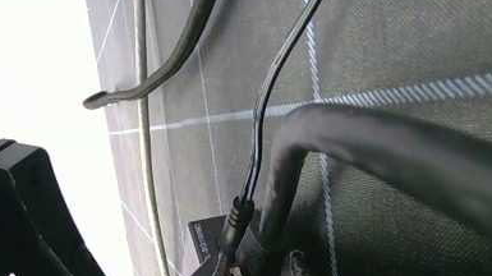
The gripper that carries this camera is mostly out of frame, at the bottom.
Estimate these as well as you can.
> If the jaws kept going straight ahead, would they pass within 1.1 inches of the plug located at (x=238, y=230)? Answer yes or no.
yes
